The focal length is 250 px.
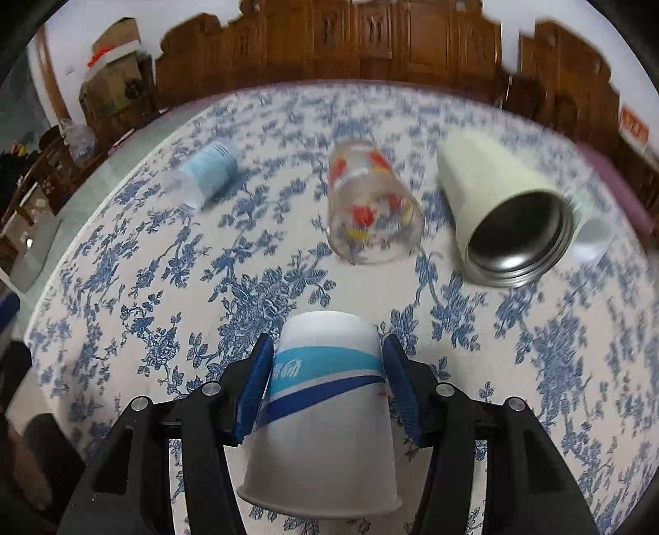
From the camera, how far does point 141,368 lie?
150 mm

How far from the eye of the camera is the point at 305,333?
0.346 feet

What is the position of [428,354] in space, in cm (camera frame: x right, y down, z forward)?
(6.3, 4.8, 14.4)

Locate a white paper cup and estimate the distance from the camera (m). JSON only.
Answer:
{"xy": [329, 395], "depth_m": 0.085}

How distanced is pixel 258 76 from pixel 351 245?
4.565 ft

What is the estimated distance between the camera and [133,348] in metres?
0.160

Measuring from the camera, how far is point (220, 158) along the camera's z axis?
0.233 metres

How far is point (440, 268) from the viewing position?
0.179 metres

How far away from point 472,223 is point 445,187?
7.8 centimetres

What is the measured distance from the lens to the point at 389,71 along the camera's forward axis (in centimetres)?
84.5

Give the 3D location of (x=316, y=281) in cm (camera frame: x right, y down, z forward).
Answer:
(-0.8, 0.3, 18.3)

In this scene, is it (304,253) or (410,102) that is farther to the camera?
(410,102)

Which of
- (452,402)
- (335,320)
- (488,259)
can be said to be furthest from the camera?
(488,259)

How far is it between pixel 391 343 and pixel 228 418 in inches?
2.91

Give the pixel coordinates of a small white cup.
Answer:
(593, 234)

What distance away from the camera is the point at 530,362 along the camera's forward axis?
0.128 meters

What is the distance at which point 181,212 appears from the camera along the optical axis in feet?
0.828

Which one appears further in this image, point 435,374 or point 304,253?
point 304,253

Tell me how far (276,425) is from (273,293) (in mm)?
107
